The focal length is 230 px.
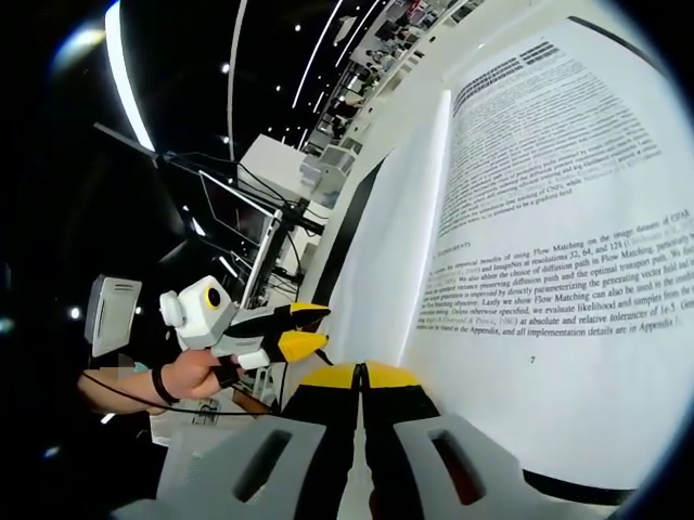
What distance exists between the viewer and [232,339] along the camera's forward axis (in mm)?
222

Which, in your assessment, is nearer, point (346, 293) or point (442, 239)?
point (442, 239)

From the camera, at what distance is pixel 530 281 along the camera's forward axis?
2.44 inches

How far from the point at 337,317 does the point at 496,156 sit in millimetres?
200

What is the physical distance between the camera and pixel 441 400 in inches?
2.95

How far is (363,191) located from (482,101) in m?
0.280

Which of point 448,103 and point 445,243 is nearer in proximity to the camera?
point 445,243

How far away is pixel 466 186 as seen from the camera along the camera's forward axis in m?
0.116

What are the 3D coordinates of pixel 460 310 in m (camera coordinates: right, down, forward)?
(0.044, 0.019, 0.089)

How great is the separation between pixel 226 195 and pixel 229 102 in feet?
11.250

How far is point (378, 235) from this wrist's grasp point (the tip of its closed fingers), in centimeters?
13.4

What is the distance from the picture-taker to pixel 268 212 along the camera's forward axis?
517mm

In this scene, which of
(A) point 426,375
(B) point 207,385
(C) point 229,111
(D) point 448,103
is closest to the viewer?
(A) point 426,375

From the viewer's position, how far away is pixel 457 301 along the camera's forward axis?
0.304 ft

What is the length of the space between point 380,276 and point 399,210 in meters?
0.063

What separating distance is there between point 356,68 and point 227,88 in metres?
3.277

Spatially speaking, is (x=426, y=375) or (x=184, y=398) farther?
(x=184, y=398)

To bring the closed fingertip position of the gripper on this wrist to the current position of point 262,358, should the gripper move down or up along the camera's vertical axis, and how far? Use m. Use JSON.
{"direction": "down", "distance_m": 0.035}

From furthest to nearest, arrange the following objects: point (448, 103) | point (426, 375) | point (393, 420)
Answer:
point (448, 103) > point (426, 375) > point (393, 420)

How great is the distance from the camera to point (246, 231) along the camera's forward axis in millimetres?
708

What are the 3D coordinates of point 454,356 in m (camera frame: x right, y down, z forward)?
(0.040, 0.037, 0.080)

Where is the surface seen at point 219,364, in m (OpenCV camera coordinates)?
(-0.165, 0.121, 0.222)

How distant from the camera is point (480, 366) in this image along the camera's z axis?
0.067 metres

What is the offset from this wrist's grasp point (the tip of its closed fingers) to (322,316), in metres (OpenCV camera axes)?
(-0.044, 0.001, 0.143)

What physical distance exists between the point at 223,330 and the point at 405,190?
25.0cm

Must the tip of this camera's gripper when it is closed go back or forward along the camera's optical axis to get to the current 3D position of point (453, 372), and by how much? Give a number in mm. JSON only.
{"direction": "back", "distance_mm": 48}

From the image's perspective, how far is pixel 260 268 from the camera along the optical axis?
1.676 ft
